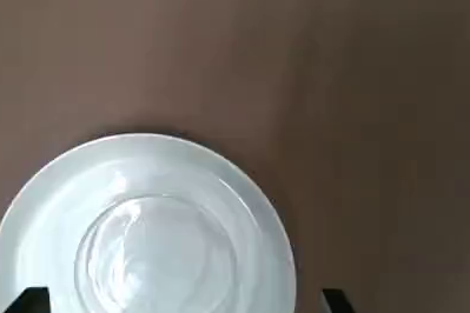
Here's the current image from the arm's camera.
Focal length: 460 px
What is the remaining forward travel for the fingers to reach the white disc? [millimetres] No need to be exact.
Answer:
~120 millimetres
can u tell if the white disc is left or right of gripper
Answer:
Left
